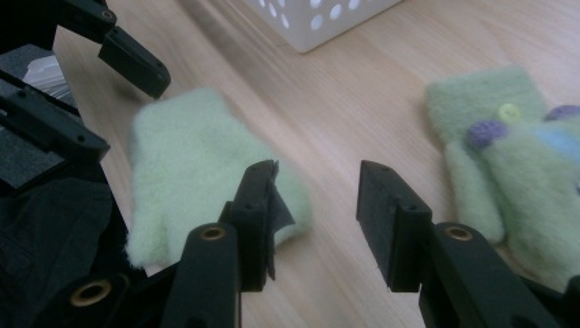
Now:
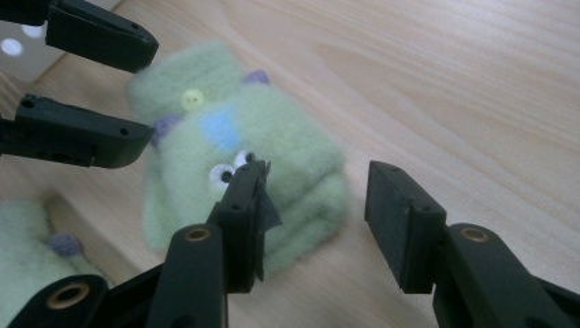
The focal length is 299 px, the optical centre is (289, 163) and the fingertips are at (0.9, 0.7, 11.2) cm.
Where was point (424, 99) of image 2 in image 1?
out of view
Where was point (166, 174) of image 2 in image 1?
[514, 171]
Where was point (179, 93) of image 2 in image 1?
[497, 104]
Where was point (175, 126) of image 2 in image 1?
[510, 132]
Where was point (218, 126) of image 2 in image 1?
[565, 144]
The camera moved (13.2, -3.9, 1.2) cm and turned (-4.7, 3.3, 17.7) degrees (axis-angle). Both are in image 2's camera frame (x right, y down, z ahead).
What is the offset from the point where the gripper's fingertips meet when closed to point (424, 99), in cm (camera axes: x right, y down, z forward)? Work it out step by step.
In image 1: out of view, so can't triangulate
Depth by eye ≈ 13.7 cm
Right of the camera = (x − centre x) × depth ÷ focal length = (424 − 289) × 13.7 ÷ 299 = 6.2 cm
Down from the camera = (y − centre y) × depth ÷ focal length = (99 − 163) × 13.7 ÷ 299 = -2.9 cm
Offset = (right, down, depth) − fingertips = (6.2, -2.9, 13.7) − (0.9, 0.7, 11.2) = (5.3, -3.6, 2.5) cm
Between the fingers? no
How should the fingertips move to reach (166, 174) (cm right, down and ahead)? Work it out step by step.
In image 1: (514, 171)
Lens distortion: small
Corrected for the turn = (514, 171) rotated by (4.7, -3.3, -17.7) degrees = (479, 83)
Shift in x = 479 − 166 = 313 px
Pixels from centre = 479 − 289 = 190 px
Depth = (focal length × move right − pixels from centre × move ahead) ÷ shift = (299 × 13.2 − 190 × 1.2) ÷ 313 = (3946.8 − 228) ÷ 313 = 3718.8 ÷ 313 = 11.9 cm
Right of the camera = (x − centre x) × depth ÷ focal length = (166 − 289) × 11.9 ÷ 299 = -4.9 cm
Down from the camera = (y − centre y) × depth ÷ focal length = (174 − 163) × 11.9 ÷ 299 = 0.4 cm
Offset = (right, down, depth) − fingertips = (-4.9, 0.4, 11.9) − (0.9, 0.7, 11.2) = (-5.8, -0.3, 0.7) cm
Between the fingers? no
